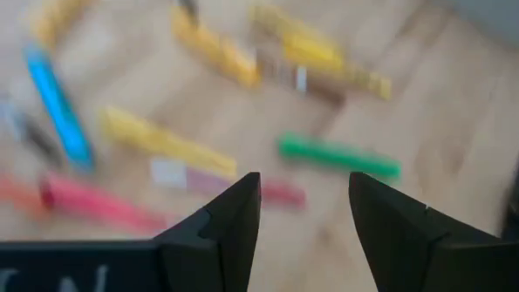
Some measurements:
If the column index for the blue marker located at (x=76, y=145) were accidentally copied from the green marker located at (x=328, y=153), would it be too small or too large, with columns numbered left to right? too large
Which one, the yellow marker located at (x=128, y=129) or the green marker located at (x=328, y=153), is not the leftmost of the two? the green marker
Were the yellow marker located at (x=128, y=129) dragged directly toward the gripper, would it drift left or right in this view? right
